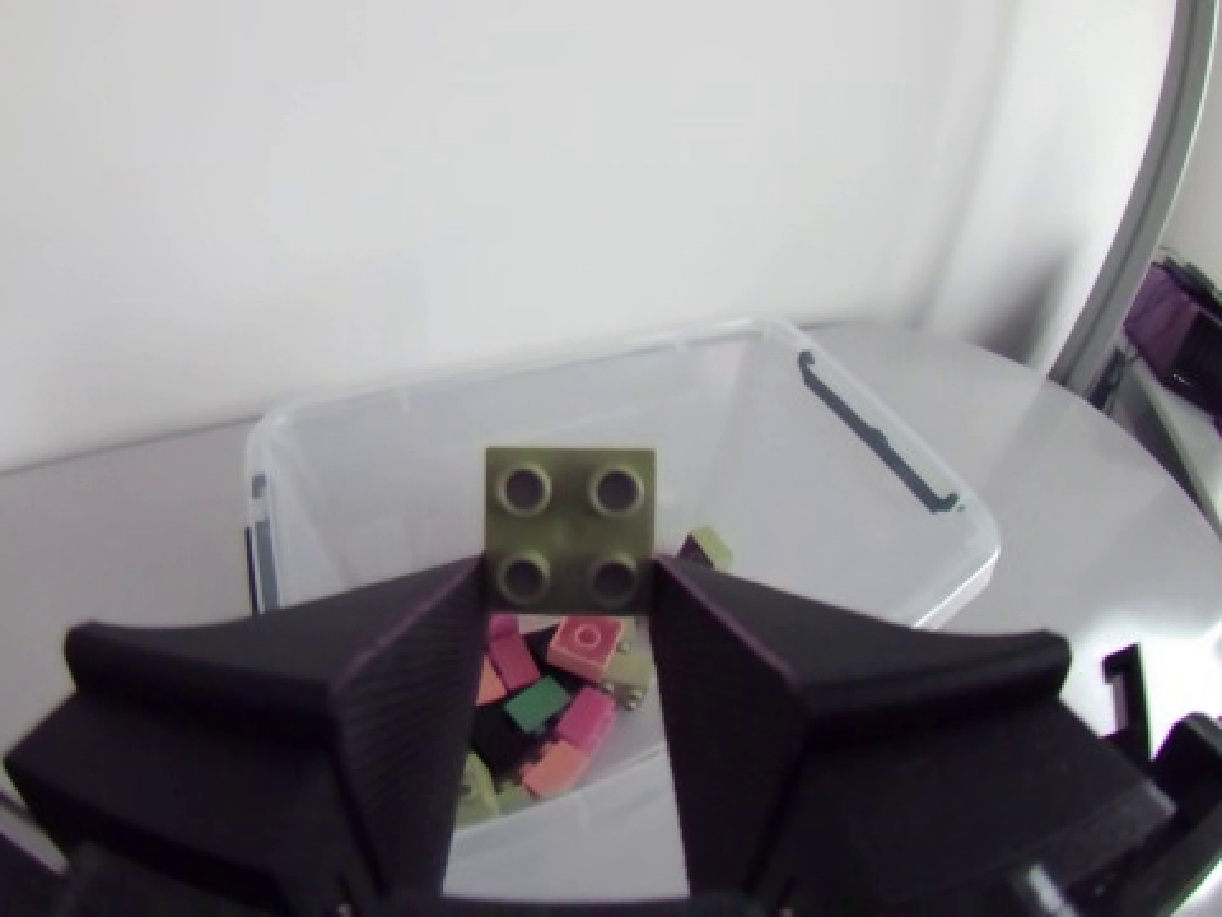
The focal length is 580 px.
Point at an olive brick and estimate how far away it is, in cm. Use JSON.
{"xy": [568, 528], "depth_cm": 10.0}
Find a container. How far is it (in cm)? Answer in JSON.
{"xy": [846, 421], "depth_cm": 28.0}
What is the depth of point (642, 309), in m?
0.58
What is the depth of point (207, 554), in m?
0.36
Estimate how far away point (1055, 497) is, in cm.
46.1
